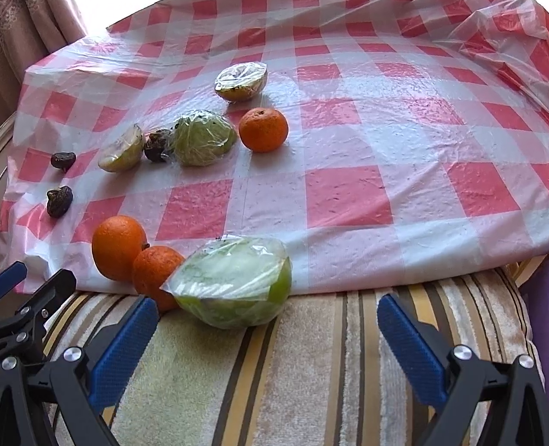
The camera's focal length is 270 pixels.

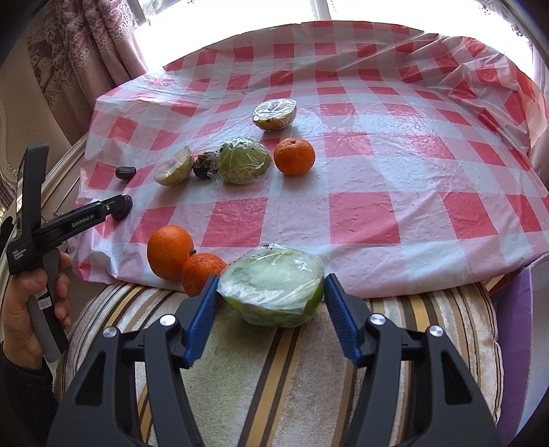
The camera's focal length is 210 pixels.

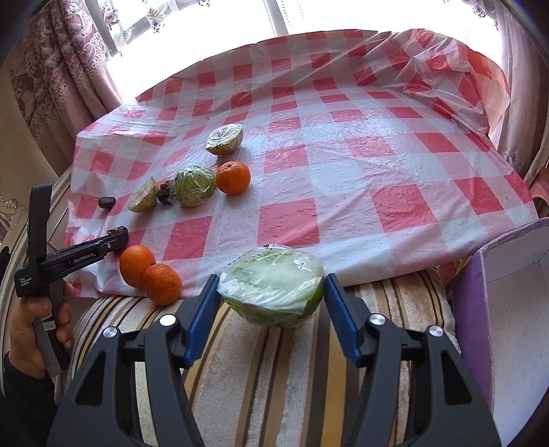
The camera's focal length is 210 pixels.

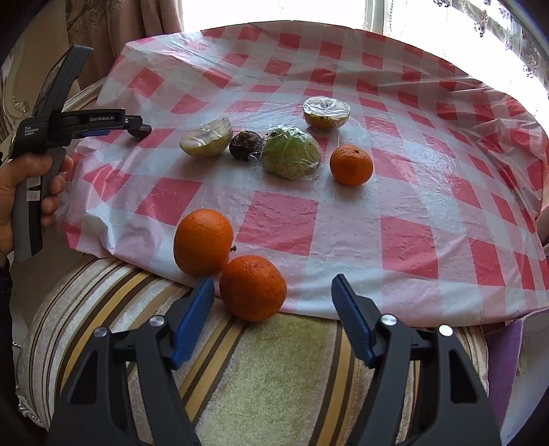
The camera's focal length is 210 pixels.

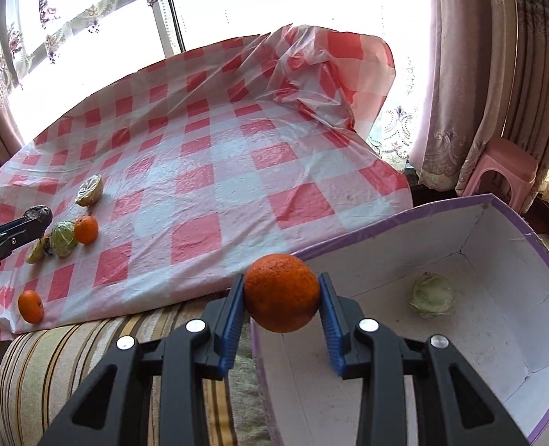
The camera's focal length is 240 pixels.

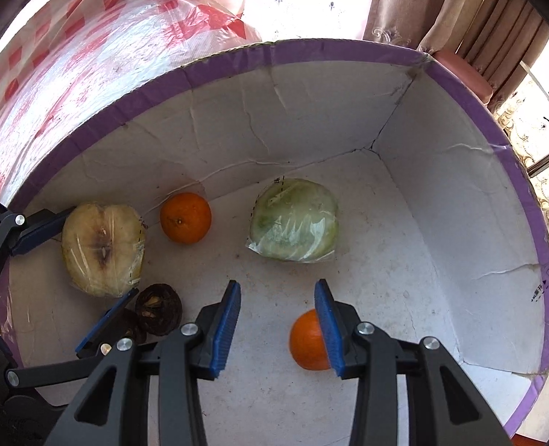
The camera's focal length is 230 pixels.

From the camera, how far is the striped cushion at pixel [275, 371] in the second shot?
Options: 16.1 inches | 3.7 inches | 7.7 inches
3.7 inches
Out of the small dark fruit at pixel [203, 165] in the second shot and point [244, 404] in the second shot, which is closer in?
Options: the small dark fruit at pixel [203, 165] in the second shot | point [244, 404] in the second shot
point [244, 404] in the second shot
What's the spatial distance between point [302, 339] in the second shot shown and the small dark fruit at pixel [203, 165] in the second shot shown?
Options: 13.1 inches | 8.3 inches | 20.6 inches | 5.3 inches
8.3 inches
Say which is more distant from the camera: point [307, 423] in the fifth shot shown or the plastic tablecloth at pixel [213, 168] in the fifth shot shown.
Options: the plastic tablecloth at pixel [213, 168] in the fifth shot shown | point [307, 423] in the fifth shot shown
the plastic tablecloth at pixel [213, 168] in the fifth shot shown
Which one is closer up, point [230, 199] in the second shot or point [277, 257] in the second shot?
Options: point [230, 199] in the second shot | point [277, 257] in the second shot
point [277, 257] in the second shot
